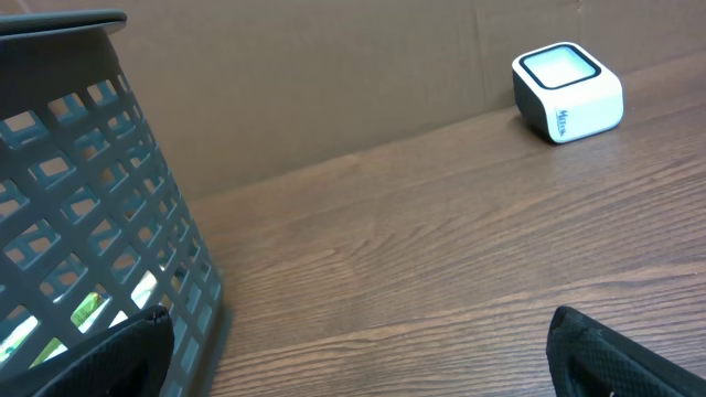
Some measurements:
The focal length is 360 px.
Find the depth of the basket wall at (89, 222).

The depth is 202 mm.

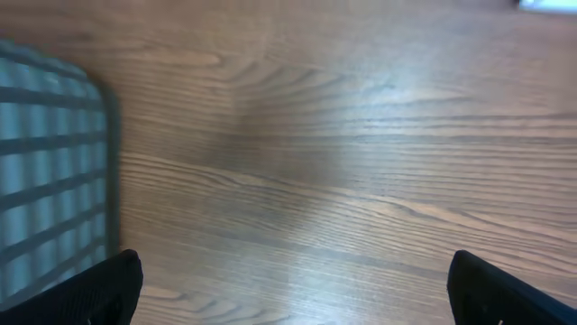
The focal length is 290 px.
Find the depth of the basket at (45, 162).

The depth is 222 mm.

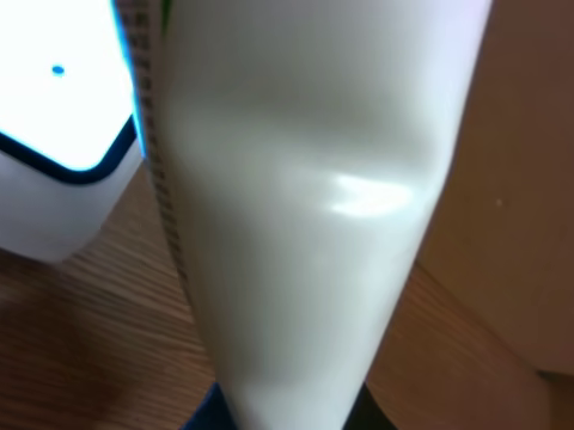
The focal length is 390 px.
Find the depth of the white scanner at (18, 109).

The depth is 134 mm.

